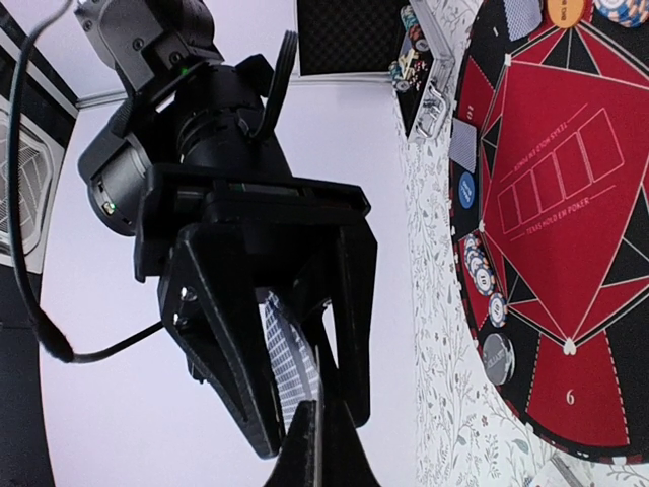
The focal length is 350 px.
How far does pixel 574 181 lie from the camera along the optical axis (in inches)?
8.83

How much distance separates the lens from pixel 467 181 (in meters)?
0.43

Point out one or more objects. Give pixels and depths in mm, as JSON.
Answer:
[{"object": "dark disc", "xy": [498, 357], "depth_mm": 335}]

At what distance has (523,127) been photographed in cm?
29.1

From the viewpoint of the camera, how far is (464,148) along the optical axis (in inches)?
16.95

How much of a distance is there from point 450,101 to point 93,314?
87.9cm

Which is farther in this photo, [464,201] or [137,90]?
[464,201]

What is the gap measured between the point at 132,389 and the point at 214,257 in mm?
781

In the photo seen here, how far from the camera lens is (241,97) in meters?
0.18

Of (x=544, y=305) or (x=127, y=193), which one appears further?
(x=544, y=305)

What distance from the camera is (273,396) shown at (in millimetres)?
100

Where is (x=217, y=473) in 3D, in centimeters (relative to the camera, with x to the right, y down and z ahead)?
(-23.4, 52.7, 63.1)

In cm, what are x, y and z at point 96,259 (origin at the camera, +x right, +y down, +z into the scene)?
(-56.2, 5.1, 74.0)

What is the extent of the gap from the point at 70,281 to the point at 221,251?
0.88 m

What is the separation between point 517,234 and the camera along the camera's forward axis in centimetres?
31.9

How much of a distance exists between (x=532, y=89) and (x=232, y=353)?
1.090 ft

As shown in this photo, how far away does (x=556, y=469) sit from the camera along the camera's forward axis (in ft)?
0.66

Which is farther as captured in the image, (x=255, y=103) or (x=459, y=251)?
(x=459, y=251)
